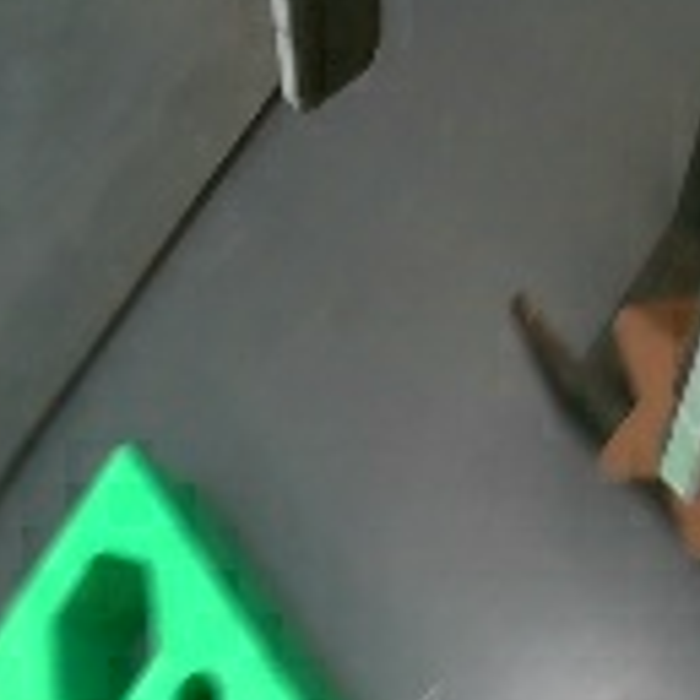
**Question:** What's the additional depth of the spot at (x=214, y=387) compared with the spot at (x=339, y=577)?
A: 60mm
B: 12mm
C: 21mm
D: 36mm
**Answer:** A

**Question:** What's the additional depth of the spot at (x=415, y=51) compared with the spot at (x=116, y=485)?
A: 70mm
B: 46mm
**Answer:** A

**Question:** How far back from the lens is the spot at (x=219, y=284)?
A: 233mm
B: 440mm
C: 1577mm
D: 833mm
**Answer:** B

